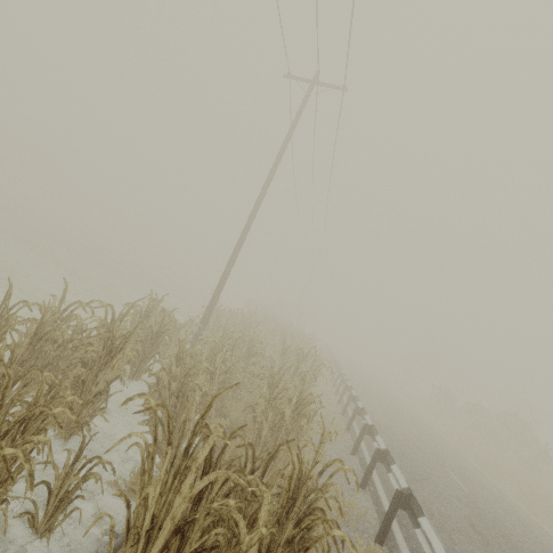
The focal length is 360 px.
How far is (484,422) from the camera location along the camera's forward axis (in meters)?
29.7

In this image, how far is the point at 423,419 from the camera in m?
26.5

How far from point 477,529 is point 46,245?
22749 mm

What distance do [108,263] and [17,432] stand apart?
2483 cm

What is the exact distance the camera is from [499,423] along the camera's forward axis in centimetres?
2965

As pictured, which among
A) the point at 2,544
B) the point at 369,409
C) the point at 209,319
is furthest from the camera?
the point at 369,409

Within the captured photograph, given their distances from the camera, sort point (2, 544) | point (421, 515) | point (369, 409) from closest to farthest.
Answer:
point (2, 544), point (421, 515), point (369, 409)

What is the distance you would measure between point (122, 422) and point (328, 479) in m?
4.38

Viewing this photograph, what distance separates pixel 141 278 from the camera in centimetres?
2705

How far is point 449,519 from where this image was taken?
8.74m

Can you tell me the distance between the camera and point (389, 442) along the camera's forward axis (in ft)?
43.5

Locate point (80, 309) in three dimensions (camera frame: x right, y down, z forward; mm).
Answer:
(-6532, 1045, 12475)

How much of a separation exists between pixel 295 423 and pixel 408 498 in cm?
221

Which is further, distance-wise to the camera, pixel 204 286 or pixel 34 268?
pixel 204 286

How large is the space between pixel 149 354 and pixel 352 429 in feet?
25.9

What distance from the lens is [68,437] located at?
5398 millimetres

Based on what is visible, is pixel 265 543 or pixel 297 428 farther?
pixel 297 428

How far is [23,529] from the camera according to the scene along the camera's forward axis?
4094 millimetres

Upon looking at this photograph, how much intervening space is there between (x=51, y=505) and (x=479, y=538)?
346 inches

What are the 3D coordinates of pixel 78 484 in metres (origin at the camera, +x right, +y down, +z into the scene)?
(-2.00, 2.07, 3.94)

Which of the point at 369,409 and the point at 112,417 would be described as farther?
the point at 369,409

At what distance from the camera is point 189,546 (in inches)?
115
